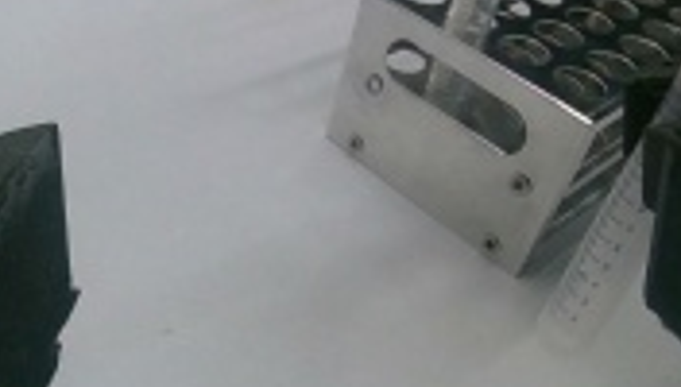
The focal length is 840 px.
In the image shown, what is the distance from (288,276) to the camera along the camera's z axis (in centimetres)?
29.9

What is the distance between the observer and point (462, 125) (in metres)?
0.313

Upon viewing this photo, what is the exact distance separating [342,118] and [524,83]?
0.289ft

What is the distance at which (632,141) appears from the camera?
207 mm

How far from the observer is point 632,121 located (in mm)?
205

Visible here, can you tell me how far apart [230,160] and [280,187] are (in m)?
0.025

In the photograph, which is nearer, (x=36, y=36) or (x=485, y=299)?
(x=485, y=299)

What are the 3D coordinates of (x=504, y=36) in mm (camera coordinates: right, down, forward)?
(59, -57, 309)

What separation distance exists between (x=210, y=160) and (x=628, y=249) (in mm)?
180

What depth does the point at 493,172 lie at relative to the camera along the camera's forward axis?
311mm

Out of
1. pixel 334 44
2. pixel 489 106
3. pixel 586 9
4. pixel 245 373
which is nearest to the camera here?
pixel 245 373

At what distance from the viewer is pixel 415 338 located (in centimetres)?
29.1

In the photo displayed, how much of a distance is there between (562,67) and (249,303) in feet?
0.448

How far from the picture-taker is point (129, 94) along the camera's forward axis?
0.359 metres

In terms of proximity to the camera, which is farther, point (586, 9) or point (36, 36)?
point (36, 36)

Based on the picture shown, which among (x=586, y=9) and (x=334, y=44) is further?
(x=334, y=44)

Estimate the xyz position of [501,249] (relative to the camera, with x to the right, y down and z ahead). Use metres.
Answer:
(0.060, 0.021, 0.323)

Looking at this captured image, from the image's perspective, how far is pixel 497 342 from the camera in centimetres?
29.8

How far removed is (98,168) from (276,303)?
9.1 centimetres

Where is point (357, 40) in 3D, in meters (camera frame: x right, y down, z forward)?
(0.006, -0.060, 0.332)

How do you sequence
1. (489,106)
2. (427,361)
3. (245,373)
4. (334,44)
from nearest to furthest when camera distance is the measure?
1. (245,373)
2. (427,361)
3. (489,106)
4. (334,44)

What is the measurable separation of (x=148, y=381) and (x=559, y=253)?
0.562ft

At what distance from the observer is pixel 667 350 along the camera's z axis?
314mm
